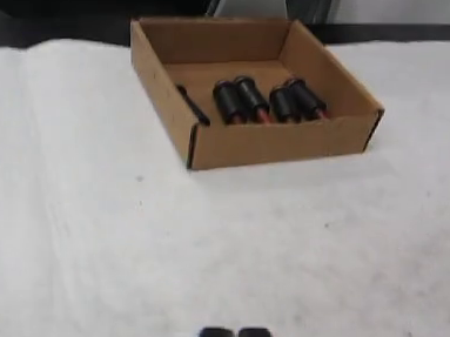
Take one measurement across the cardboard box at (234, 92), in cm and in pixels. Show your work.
Real size ≈ 16.9 cm
Opposite edges: (148, 94), (366, 91)
Size in pixels = √((366 - 148)² + (94 - 91)²) = 218 px
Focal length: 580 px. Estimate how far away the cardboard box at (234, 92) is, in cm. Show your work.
Distance from the camera = focal length × real size / size in pixels = 580 × 16.9 / 218 = 45.0 cm
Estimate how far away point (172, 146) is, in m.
0.419
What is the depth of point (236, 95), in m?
0.462
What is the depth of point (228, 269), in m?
0.336
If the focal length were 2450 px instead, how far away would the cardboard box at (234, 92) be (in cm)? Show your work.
Distance from the camera = focal length × real size / size in pixels = 2450 × 16.9 / 218 = 189.9 cm
